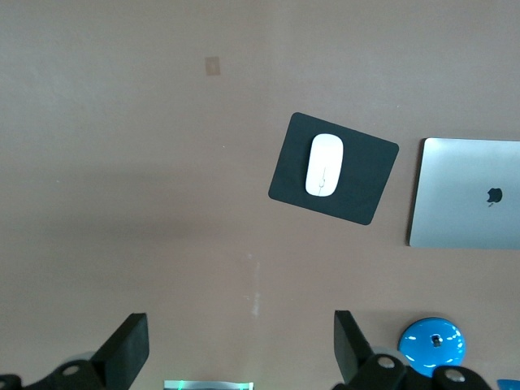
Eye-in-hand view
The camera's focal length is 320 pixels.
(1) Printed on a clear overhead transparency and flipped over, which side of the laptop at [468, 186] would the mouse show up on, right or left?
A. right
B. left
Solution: A
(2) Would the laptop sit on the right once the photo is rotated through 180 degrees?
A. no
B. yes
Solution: A
